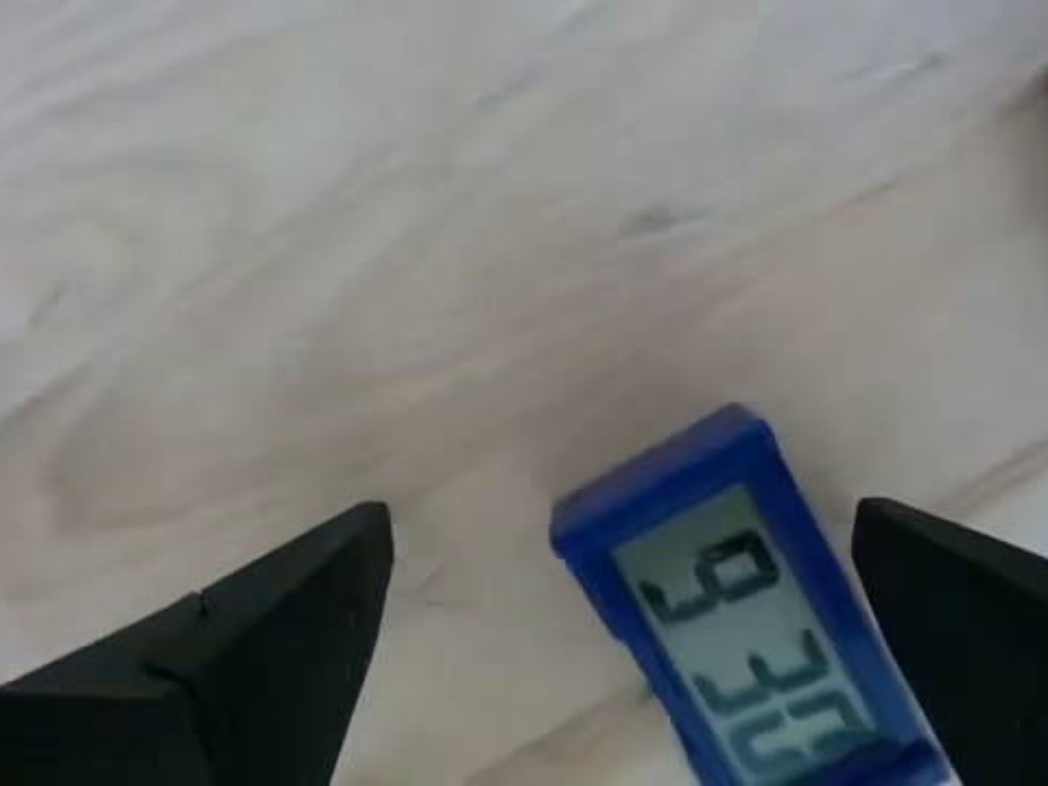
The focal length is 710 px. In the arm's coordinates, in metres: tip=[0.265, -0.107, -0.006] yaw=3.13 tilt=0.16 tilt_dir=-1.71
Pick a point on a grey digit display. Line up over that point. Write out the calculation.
Grey digit display: pixel (756, 612)
Spot straight below the gripper: (619, 523)
Error right in the image ≈ 0.022 m
Error up in the image ≈ -0.014 m
Image right, in the arm's axes = (cos(yaw), sin(yaw)) = (cos(3.13), sin(3.13)) = (-1.000, 0.012)
Image up, in the arm's axes = (-sin(yaw), cos(yaw)) = (-0.012, -1.000)
Move = error right × image right + error up × image up = 0.022 × (-1.000, 0.012) + (-0.014) × (-0.012, -1.000) = (-0.022, 0.014) m
Goal = tip + move = (0.265, -0.107) + (-0.022, 0.014) = (0.243, -0.093) m
Length of the move = √((-0.022)² + 0.014²) = 0.026 m
Lined up already (within 0.02 m)? 0.026 ≥ 0.02, so no
